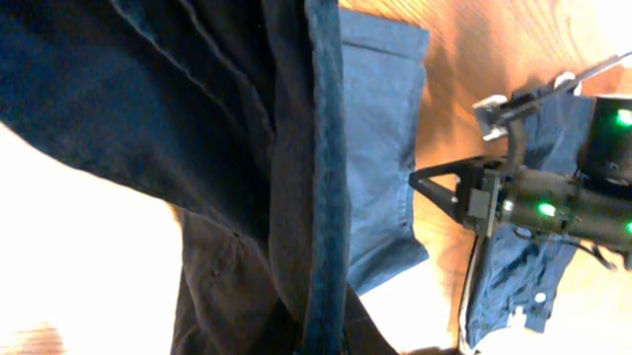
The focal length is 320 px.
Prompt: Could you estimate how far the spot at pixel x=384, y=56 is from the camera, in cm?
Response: 36.8

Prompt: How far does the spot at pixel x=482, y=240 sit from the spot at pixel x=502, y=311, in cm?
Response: 17.3

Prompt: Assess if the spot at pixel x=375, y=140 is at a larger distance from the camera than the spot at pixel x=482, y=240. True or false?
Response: False.

